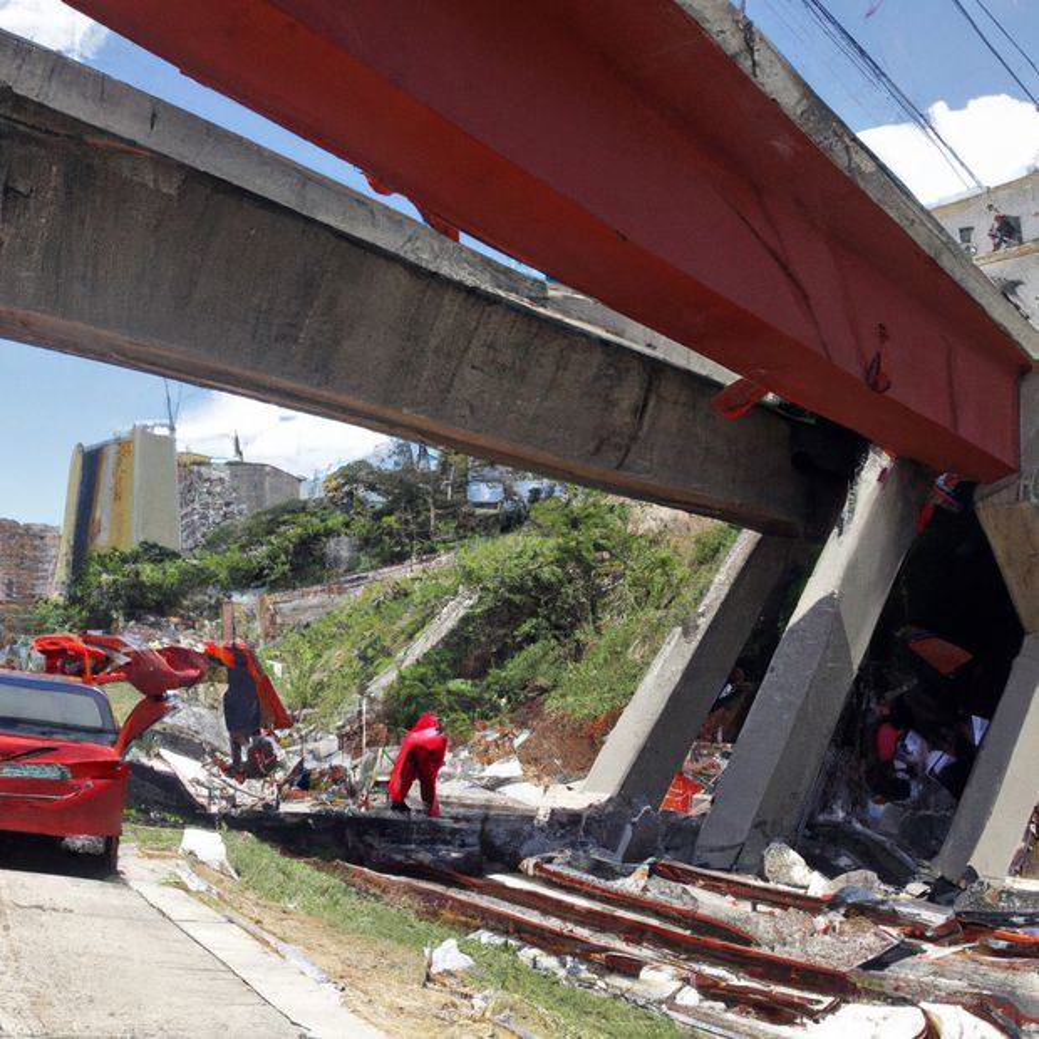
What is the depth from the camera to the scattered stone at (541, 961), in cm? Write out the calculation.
Opposite edges: (517, 952), (566, 972)
Physical size across the line of sight ≈ 35.2 cm
Apparent size = √((566 − 517)² + (972 − 952)²) = 53 px
Focal length ≈ 1110 px
Depth = focal length × physical size ÷ apparent size = 1110 × 35.2 ÷ 53 = 737.2 cm
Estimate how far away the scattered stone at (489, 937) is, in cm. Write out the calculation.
Opposite edges: (468, 933), (517, 944)
Physical size across the line of sight ≈ 35.1 cm
Apparent size = √((517 − 468)² + (944 − 933)²) = 50 px
Depth = focal length × physical size ÷ apparent size = 1110 × 35.1 ÷ 50 = 779.2 cm
